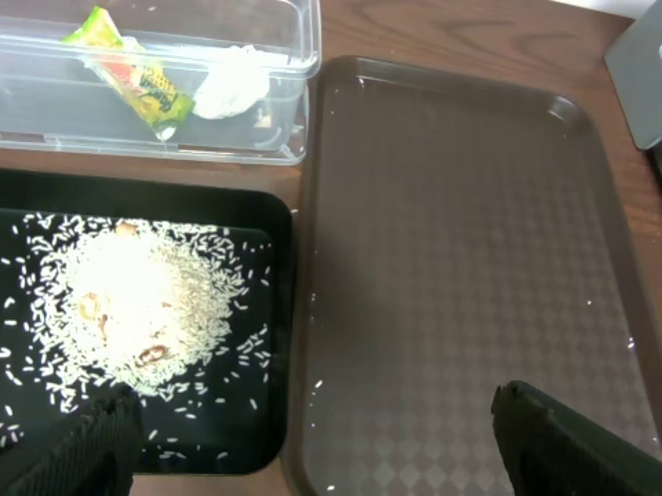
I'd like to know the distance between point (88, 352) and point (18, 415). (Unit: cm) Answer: 5.2 cm.
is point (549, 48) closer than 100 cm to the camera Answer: Yes.
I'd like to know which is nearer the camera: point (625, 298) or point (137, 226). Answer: Point (137, 226).
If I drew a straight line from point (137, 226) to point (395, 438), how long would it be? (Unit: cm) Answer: 24.2 cm.
